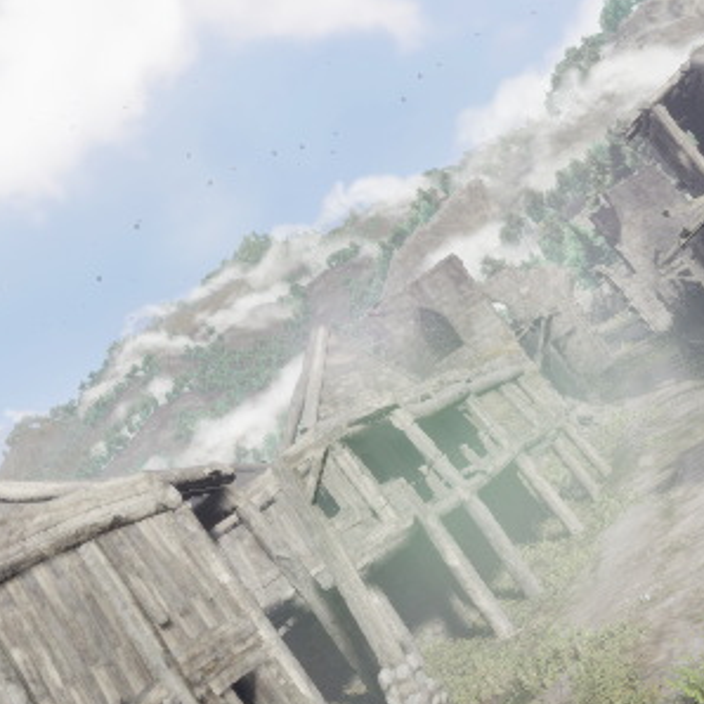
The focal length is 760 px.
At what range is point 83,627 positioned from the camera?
34.6 ft

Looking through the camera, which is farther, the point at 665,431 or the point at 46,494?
the point at 665,431

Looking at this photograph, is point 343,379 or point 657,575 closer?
point 657,575

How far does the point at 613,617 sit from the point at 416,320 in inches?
1108

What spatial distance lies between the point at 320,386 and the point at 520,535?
843cm

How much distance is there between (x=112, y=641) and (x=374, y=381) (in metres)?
15.2

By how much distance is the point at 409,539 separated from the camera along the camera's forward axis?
1769cm

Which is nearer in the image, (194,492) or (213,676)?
(213,676)

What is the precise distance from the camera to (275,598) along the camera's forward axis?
21.1m

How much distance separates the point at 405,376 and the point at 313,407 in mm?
6748

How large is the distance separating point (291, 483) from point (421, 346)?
27721 millimetres

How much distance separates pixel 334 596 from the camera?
18.6 meters

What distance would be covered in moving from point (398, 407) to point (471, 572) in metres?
4.60

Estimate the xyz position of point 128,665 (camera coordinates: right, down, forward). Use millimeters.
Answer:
(-3184, 4352, 10788)

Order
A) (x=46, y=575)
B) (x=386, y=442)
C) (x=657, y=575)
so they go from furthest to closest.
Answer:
(x=386, y=442) > (x=657, y=575) > (x=46, y=575)

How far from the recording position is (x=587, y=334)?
61.2 m

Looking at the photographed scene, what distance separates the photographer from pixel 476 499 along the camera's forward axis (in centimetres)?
1843

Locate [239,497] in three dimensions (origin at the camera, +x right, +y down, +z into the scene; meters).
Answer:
(-2.36, 2.92, 15.60)

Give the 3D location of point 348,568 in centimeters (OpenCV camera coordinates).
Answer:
(-13, 339, 1248)

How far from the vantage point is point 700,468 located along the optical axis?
19.8m

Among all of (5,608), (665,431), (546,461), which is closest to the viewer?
(5,608)

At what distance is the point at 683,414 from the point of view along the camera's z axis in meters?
30.2

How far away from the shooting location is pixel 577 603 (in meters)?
14.7
